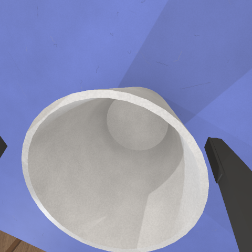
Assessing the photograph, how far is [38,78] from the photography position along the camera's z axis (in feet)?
0.550

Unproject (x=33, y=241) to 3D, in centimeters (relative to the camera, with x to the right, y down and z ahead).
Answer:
(-11.7, 14.7, 24.7)

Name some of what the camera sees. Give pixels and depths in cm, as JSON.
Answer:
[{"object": "cup", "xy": [115, 169], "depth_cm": 14.4}]

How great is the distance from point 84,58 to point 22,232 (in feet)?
0.752

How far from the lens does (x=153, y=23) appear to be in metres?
0.135

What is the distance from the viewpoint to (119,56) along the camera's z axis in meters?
0.147

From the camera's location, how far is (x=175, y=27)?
0.133m

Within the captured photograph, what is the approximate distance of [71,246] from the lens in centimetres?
23.6

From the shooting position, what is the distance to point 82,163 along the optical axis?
0.128m

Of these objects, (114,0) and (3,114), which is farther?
(3,114)

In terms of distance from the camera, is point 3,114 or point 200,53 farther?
point 3,114

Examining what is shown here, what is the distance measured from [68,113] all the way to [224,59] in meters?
0.112

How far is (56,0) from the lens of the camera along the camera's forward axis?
0.469 ft

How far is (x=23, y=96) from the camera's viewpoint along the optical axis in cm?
17.6

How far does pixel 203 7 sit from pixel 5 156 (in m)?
0.224

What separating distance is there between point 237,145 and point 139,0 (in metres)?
0.132

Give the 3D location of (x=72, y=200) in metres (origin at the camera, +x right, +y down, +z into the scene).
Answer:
(-0.030, 0.042, 0.110)
